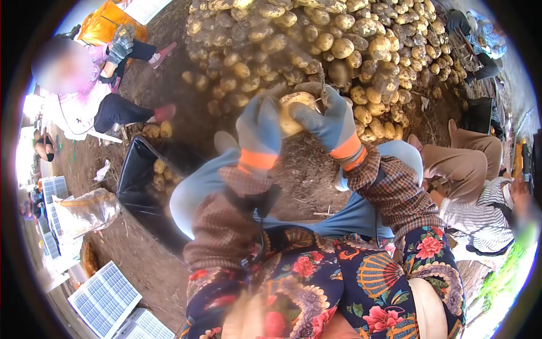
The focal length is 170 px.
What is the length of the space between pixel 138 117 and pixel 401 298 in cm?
108.4

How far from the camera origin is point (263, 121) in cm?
24.7

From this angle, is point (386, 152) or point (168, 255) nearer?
point (386, 152)

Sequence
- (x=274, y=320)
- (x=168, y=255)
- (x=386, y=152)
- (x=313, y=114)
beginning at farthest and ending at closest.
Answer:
(x=168, y=255) > (x=386, y=152) > (x=313, y=114) > (x=274, y=320)

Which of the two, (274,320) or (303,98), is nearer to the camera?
(274,320)

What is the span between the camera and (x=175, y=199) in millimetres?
347

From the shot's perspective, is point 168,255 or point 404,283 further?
point 168,255

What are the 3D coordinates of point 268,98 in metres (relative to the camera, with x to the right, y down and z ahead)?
(-0.018, -0.113, 0.244)

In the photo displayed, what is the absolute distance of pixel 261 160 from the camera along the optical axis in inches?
10.51

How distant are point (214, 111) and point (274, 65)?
1.159 feet

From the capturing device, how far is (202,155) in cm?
76.5

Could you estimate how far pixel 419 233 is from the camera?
214 mm

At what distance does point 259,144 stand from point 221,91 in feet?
2.010

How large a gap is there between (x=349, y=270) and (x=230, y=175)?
23.8cm

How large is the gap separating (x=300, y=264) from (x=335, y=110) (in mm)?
243

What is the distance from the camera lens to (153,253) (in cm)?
87.2

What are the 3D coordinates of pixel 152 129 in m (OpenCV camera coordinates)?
(-0.700, -0.241, 0.735)

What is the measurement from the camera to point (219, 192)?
315 mm

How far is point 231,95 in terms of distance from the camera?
71.2 cm

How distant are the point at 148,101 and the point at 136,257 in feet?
3.976

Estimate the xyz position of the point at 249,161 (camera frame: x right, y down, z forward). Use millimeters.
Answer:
(-49, -20, 268)

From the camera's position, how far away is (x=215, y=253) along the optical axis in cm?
27.0

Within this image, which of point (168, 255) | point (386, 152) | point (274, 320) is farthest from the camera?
point (168, 255)
